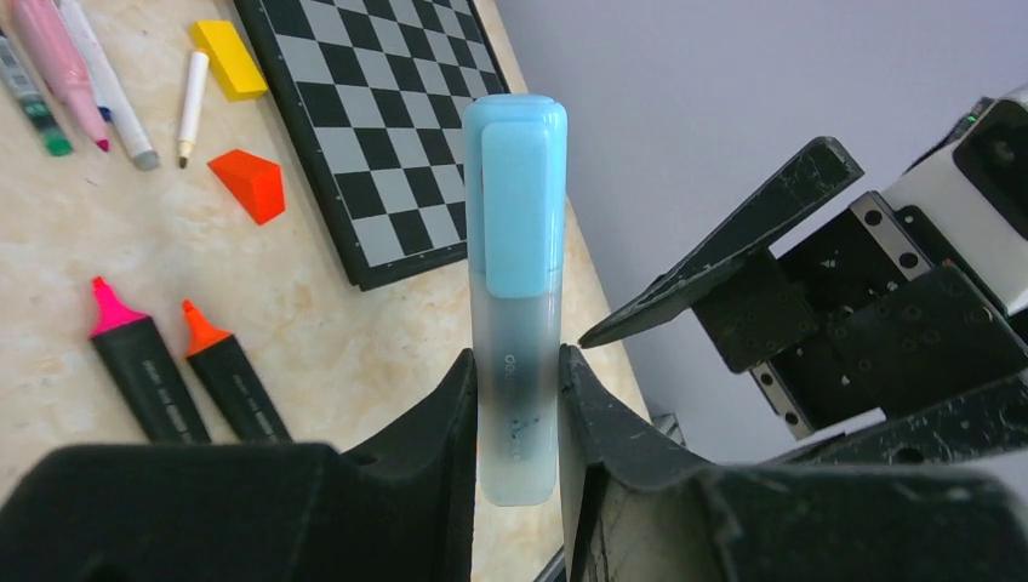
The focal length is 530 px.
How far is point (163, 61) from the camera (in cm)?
32.0
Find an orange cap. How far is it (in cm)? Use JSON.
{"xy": [209, 334], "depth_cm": 28.2}
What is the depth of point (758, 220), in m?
0.207
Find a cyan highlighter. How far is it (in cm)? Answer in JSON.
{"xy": [515, 124], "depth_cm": 11.2}
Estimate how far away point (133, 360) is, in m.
0.250
